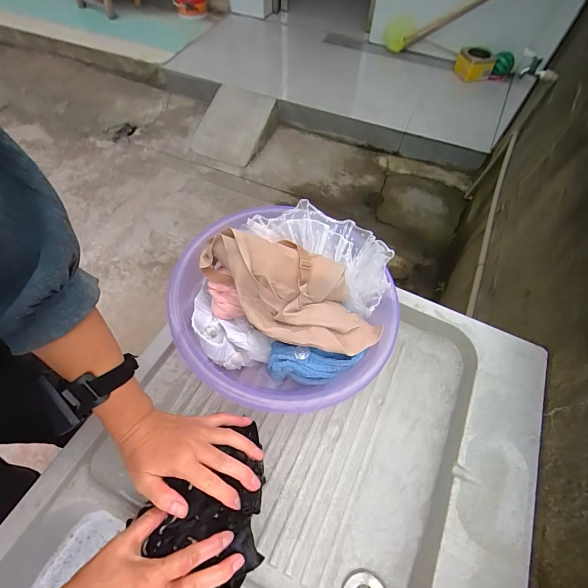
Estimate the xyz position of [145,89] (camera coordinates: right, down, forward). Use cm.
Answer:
(-86.9, -119.4, 195.1)

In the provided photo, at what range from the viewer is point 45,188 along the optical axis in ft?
0.866

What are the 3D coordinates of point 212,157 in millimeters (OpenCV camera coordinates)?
(-430, -722, 1768)

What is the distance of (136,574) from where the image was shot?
30.6cm

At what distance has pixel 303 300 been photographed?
0.458 m

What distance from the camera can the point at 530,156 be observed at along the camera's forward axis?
3.708 feet

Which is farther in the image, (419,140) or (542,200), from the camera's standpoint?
(419,140)

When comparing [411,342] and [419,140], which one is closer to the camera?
[411,342]

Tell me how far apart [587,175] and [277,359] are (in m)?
0.768

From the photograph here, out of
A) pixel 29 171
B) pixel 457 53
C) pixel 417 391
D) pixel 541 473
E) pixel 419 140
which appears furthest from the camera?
pixel 457 53

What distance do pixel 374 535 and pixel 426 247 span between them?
1383 mm

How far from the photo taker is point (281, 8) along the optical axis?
5.479ft

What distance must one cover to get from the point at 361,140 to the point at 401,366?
1486 millimetres

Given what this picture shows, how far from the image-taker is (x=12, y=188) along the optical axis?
25.4 cm

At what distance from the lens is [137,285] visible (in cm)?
146.0

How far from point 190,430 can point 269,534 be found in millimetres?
181

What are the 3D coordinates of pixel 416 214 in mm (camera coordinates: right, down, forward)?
(589, -383, 1606)

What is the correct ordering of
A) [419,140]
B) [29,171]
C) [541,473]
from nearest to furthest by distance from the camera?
[29,171]
[541,473]
[419,140]

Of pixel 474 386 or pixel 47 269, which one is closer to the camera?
pixel 47 269

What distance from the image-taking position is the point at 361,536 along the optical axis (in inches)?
17.38

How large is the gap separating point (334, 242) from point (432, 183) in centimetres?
146.1

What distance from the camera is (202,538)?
0.340 meters

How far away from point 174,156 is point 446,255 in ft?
4.827
